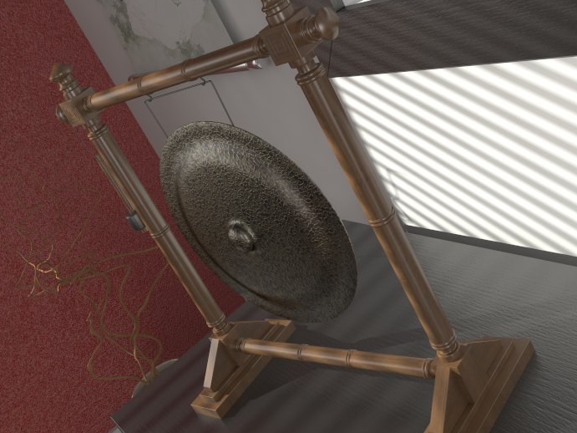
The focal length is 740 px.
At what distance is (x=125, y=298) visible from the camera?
2.20 meters

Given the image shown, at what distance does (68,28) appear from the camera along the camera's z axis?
79.8 inches

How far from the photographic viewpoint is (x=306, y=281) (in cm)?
82

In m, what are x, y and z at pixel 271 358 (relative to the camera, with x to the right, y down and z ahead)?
(-0.02, 0.21, 1.07)

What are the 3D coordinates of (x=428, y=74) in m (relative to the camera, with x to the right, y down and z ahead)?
(0.19, -0.19, 1.01)

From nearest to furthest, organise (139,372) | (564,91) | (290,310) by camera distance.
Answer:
(564,91), (290,310), (139,372)

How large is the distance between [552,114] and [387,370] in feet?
1.17

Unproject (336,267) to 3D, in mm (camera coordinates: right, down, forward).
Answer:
(51, 54, 792)

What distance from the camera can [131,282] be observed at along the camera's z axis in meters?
2.21

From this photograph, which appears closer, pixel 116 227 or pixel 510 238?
pixel 510 238

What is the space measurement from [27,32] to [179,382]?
4.07 feet

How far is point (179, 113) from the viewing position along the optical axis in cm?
185

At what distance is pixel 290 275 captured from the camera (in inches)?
32.8

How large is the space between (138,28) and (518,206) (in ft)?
3.27

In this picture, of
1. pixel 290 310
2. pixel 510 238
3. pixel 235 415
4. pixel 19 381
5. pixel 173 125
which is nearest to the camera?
pixel 290 310

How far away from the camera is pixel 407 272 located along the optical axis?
721mm

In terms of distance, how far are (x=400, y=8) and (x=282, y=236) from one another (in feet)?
1.14

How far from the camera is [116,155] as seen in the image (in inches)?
36.7

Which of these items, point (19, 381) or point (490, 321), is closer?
point (490, 321)

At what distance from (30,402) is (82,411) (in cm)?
16

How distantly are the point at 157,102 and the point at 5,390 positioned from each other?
0.91m

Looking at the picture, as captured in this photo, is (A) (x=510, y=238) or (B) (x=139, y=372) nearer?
(A) (x=510, y=238)

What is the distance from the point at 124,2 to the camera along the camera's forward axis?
1633 millimetres
